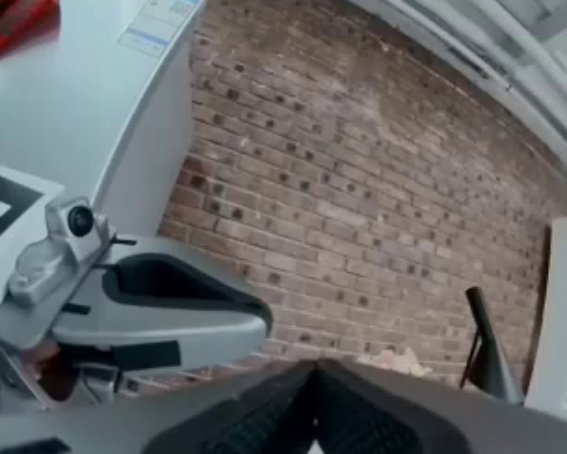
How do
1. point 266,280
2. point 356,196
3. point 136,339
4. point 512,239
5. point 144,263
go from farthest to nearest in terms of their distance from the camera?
point 512,239 → point 356,196 → point 266,280 → point 144,263 → point 136,339

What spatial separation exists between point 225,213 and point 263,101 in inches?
17.72

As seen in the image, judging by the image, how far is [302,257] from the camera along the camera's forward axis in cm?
100.1

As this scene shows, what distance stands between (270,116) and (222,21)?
19.25 inches

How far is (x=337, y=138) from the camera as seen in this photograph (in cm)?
107.6

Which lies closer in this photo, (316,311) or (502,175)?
(316,311)

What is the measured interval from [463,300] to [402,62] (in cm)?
125.1

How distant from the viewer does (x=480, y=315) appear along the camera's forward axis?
0.60 meters

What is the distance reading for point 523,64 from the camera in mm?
1174

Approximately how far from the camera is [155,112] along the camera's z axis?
426mm

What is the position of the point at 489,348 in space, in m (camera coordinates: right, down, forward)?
(0.487, 0.305, 0.542)

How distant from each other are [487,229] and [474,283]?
309 mm

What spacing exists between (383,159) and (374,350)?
801mm

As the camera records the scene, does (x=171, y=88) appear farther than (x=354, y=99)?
No

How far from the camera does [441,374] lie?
1.12 meters

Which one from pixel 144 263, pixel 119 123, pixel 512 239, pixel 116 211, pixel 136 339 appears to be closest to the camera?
pixel 136 339

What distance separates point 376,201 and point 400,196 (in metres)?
0.13

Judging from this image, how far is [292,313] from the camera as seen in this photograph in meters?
0.98

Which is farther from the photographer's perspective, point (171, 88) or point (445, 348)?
point (445, 348)

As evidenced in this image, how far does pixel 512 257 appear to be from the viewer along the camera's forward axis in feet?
4.31

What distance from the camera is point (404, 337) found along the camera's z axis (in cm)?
108.2

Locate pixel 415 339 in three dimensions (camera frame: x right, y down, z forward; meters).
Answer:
(0.562, 0.500, 1.096)

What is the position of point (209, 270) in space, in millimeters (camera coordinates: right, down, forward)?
(-43, 25, 162)
